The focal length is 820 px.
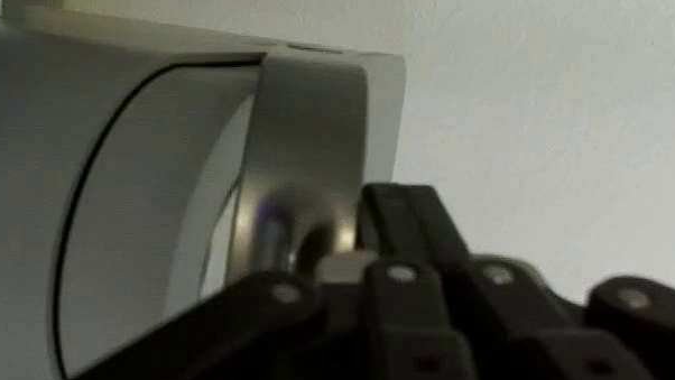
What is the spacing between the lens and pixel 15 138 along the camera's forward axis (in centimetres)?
19.7

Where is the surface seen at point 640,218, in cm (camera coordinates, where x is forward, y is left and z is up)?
(69.5, -24.3, -2.2)

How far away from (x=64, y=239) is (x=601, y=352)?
0.131 meters

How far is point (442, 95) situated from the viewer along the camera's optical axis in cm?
72.8

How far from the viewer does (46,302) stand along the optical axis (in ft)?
0.643

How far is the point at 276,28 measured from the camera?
765 mm

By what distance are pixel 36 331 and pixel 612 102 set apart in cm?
58.2

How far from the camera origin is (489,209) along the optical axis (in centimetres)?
72.8

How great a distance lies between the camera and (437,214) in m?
0.157

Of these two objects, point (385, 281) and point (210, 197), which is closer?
point (385, 281)

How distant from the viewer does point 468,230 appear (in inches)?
28.92

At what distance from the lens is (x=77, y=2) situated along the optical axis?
0.822m

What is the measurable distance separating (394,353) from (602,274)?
64.3 cm

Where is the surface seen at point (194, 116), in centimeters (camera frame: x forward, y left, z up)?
(19.6, 3.5, 1.8)

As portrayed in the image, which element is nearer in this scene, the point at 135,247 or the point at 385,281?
the point at 385,281

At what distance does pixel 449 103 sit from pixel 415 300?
61.8 cm

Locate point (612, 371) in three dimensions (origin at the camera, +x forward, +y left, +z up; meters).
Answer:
(0.102, -0.032, -0.021)

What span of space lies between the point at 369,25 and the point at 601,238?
26.7cm

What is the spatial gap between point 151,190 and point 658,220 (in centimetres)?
58.5

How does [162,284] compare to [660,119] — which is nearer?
[162,284]

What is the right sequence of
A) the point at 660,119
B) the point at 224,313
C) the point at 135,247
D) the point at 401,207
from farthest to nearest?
the point at 660,119 → the point at 135,247 → the point at 401,207 → the point at 224,313

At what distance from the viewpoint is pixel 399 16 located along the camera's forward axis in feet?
2.400

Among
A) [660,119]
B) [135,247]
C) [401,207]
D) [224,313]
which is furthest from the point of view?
[660,119]
